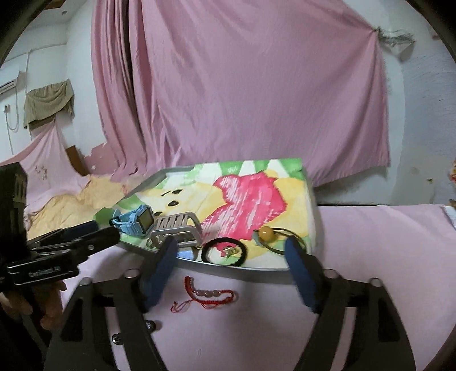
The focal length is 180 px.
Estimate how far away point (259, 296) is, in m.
0.150
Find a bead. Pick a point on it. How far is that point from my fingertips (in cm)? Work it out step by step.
Where the fingertips would meet: pixel (231, 240), depth ≈ 12.9 cm
Bead: pixel (266, 233), depth ≈ 19.7 cm
Forward = object depth − fingertip depth = 19.7 − 12.9 = 6.8 cm
Right of the fingertips ≈ 4.2 cm
Down from the fingertips ≈ 1.1 cm
Straight-line distance = √(forward² + right² + down²) = √(6.8² + 4.2² + 1.1²) = 8.1 cm
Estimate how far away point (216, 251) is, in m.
0.209
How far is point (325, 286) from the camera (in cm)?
6.4
